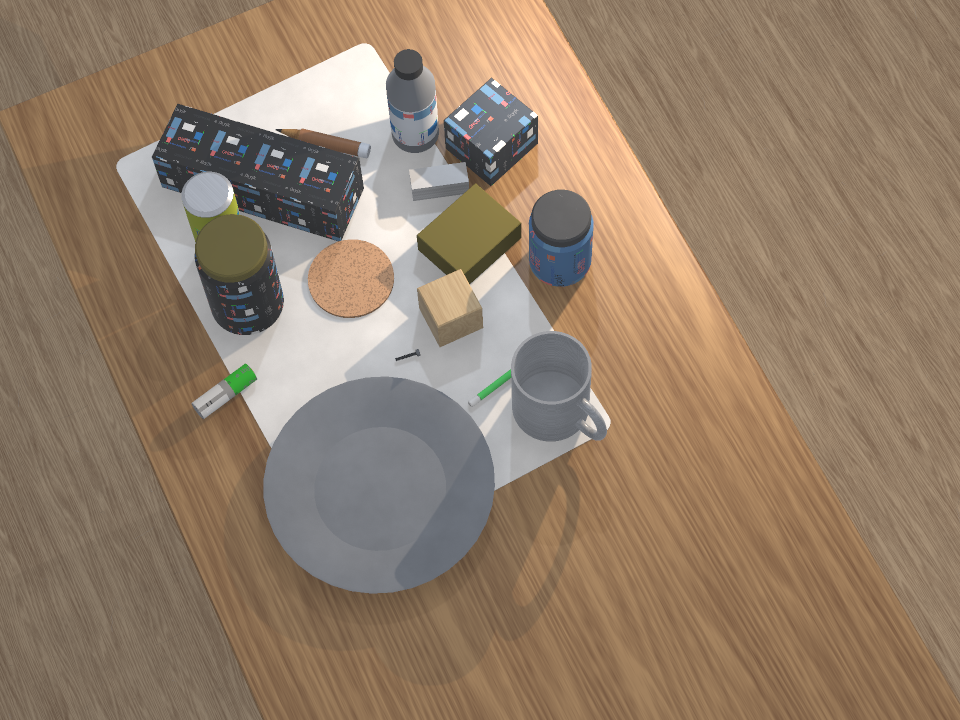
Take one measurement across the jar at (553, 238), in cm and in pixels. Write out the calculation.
Physical span ~ 6.5 cm
Edge pixels: (529, 238), (592, 238)
Span in pixels = 592 - 529 = 63 px
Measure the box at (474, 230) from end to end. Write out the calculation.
Physical span ~ 9.5 cm
Edge pixels: (436, 265), (502, 206)
Span in pixels = sqrt((502 - 436)**2 + (265 - 206)**2) = 89 px
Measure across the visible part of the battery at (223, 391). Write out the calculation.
Physical span ~ 7.2 cm
Edge pixels: (196, 411), (252, 370)
Span in pixels = sqrt((252 - 196)**2 + (411 - 370)**2) = 69 px
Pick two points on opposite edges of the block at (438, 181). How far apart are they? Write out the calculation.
Physical span ~ 6.0 cm
Edge pixels: (411, 185), (467, 177)
Span in pixels = sqrt((467 - 411)**2 + (185 - 177)**2) = 57 px
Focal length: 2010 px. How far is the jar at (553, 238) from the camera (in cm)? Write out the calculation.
Depth = focal length * physical span / span in pixels = 2010 * 6.5 / 63 = 207.4 cm
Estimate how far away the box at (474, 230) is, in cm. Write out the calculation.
Depth = focal length * physical span / span in pixels = 2010 * 9.5 / 89 = 214.6 cm
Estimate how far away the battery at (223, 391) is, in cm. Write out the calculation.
Depth = focal length * physical span / span in pixels = 2010 * 7.2 / 69 = 209.7 cm
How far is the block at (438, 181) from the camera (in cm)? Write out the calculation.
Depth = focal length * physical span / span in pixels = 2010 * 6.0 / 57 = 211.6 cm
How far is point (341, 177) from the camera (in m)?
2.118
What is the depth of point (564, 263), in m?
2.079
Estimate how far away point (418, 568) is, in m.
1.992
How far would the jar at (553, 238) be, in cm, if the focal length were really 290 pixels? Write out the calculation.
Depth = focal length * physical span / span in pixels = 290 * 6.5 / 63 = 29.9 cm
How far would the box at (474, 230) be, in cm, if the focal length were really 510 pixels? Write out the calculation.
Depth = focal length * physical span / span in pixels = 510 * 9.5 / 89 = 54.4 cm
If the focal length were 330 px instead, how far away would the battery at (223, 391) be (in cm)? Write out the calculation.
Depth = focal length * physical span / span in pixels = 330 * 7.2 / 69 = 34.4 cm
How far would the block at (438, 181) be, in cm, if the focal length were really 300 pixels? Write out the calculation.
Depth = focal length * physical span / span in pixels = 300 * 6.0 / 57 = 31.6 cm
